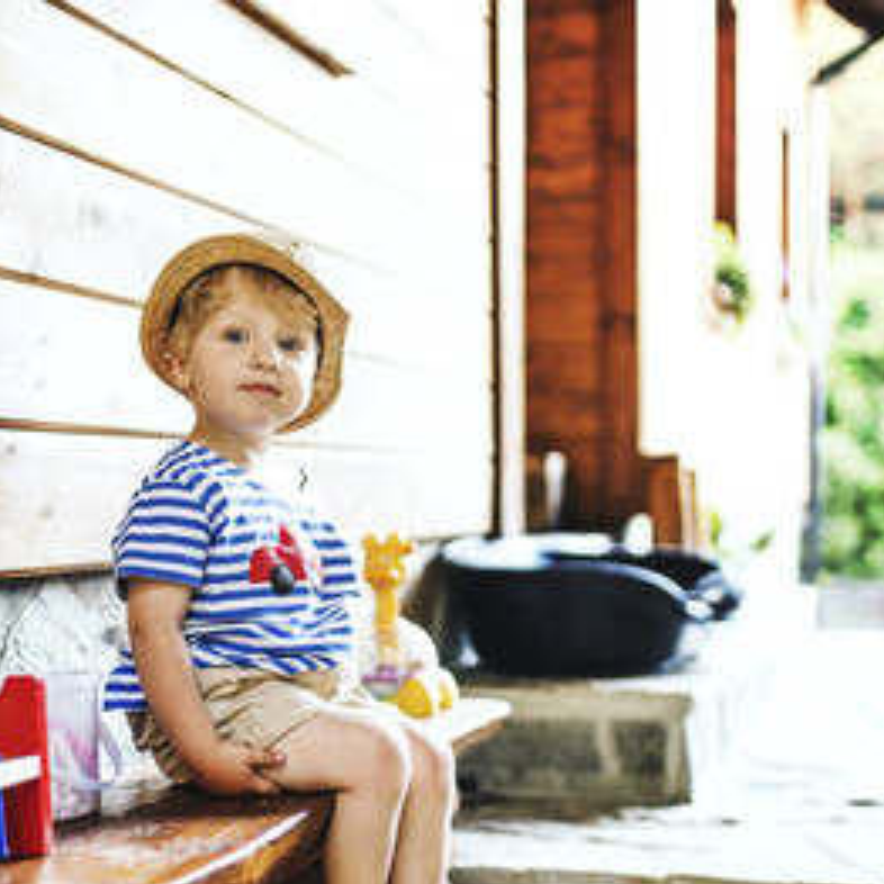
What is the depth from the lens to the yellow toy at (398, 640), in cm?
304.3
